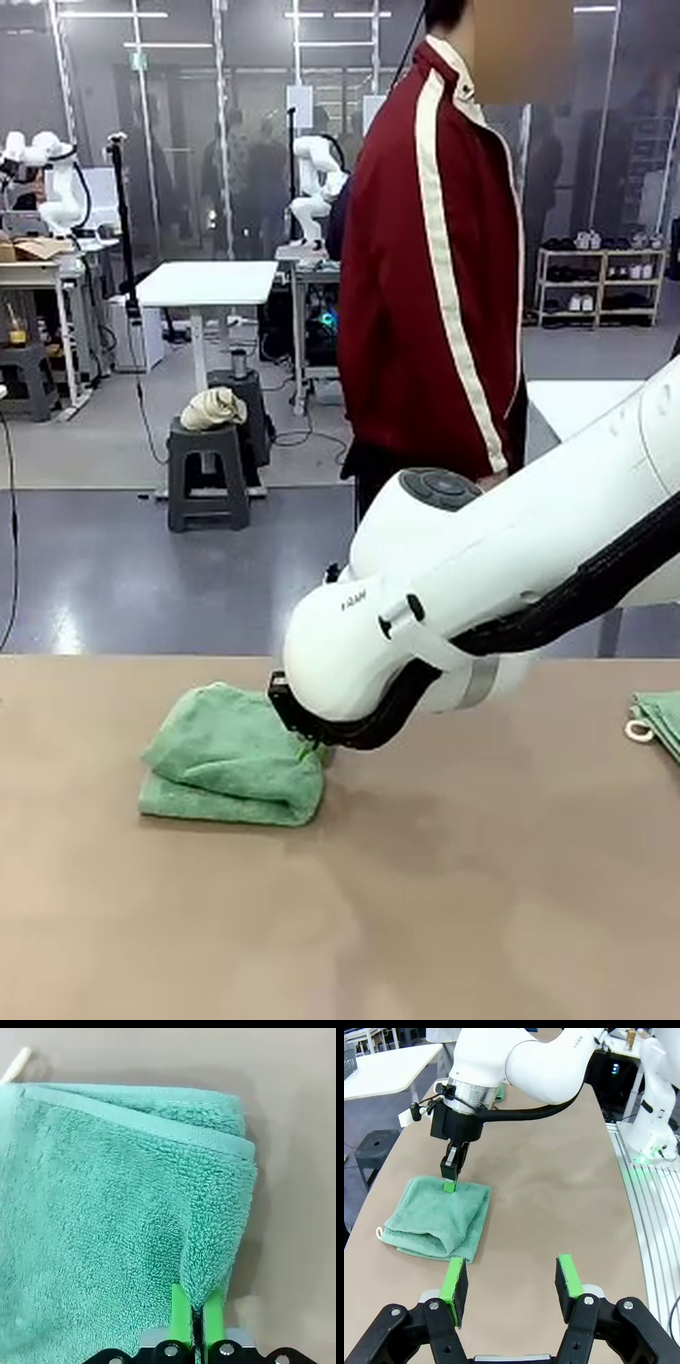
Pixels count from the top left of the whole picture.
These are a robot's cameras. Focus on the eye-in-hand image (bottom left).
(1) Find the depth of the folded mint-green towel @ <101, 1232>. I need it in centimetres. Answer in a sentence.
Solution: The depth of the folded mint-green towel @ <101, 1232> is 15.5 centimetres.
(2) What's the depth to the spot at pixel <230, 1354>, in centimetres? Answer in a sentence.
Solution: The camera is separated from the spot at pixel <230, 1354> by 9.7 centimetres.
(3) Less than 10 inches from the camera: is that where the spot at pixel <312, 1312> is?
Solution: yes
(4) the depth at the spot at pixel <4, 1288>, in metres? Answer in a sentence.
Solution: In camera coordinates, the spot at pixel <4, 1288> has a depth of 0.172 metres.
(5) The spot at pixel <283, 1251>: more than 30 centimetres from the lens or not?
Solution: no
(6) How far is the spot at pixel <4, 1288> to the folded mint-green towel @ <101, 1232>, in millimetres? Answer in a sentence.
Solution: The distance of the spot at pixel <4, 1288> from the folded mint-green towel @ <101, 1232> is about 70 millimetres.
